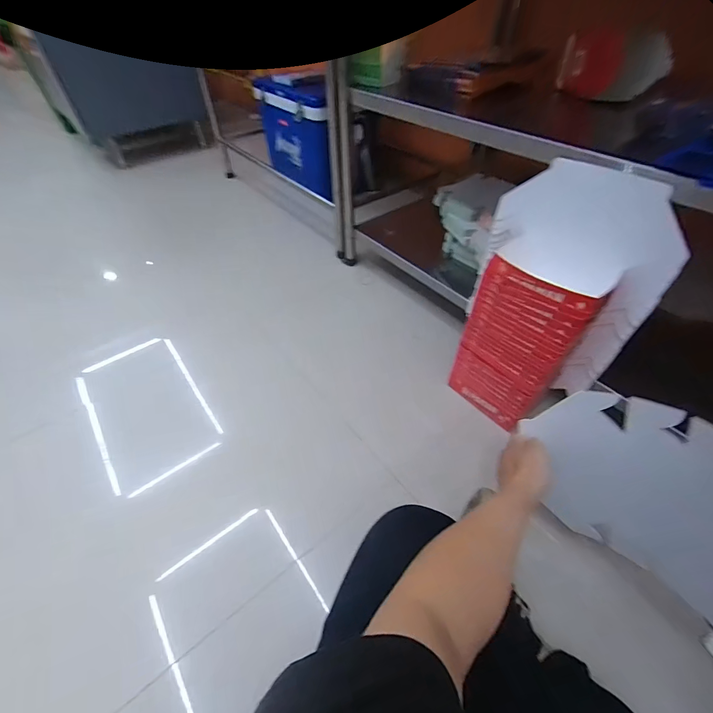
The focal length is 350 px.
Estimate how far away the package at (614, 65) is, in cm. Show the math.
Edges: (560, 63), (672, 67)
Real span ≈ 23.7 cm
Span in pixels = √((672 - 560)² + (67 - 63)²) = 112 px
Depth = focal length · real span / span in pixels = 350 · 23.7 / 112 = 74.1 cm
